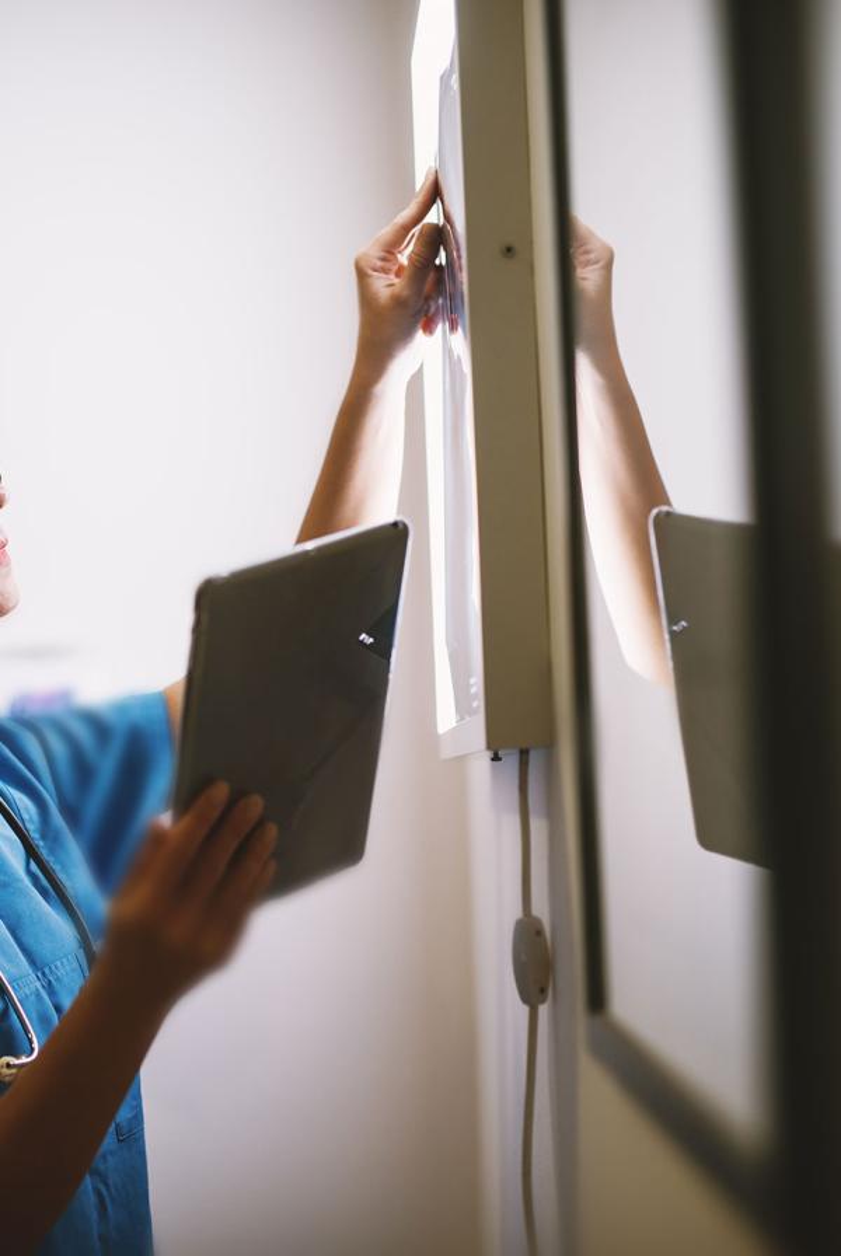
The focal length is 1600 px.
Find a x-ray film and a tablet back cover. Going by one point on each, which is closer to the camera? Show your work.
X-ray film: at (460, 419), depth ≈ 115.1 cm
Tablet back cover: at (297, 693), depth ≈ 90.8 cm
Comparison: 90.8 < 115.1
Closer: tablet back cover
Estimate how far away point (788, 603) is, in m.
0.632
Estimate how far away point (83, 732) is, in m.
1.360
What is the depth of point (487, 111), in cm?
105.8
